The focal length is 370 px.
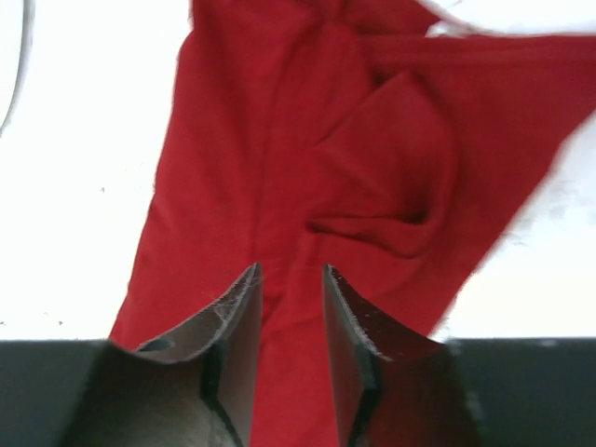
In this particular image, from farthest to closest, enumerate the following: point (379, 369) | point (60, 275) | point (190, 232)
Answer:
point (60, 275) → point (190, 232) → point (379, 369)

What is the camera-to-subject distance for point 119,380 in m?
0.035

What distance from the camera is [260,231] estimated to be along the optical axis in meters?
0.237

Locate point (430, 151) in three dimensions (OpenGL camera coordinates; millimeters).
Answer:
(73, 39, -196)

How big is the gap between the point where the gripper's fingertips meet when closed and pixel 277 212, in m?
0.089

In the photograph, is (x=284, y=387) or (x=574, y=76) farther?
(x=284, y=387)

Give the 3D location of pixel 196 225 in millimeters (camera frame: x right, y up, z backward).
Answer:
(-66, -1, -243)

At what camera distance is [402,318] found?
0.225 metres

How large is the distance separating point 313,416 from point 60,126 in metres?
0.308

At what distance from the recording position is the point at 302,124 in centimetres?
22.1

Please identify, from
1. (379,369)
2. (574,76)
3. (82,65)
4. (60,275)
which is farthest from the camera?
(60,275)

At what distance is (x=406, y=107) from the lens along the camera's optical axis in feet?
0.644

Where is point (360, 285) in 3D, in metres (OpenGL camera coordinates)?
(0.038, -0.036, -0.217)

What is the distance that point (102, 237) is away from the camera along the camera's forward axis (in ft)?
0.997

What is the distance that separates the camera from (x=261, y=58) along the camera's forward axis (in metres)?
0.218

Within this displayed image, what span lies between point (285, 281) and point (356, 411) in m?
0.182

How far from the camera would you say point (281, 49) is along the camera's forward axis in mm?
215

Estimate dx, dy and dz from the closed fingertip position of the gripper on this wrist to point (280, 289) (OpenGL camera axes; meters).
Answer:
(-0.009, -0.023, -0.096)

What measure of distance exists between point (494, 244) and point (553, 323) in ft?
0.185

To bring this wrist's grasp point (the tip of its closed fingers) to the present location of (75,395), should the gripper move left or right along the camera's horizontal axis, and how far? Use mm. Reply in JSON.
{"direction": "left", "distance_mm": 17}

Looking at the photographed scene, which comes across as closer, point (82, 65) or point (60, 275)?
point (82, 65)

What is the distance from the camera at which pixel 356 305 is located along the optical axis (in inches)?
3.94

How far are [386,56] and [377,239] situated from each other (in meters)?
0.104

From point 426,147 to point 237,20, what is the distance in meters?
0.133

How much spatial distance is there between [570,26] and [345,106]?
0.396 feet

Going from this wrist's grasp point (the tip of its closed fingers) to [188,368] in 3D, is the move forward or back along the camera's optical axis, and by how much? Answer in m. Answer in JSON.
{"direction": "back", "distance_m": 0.105}
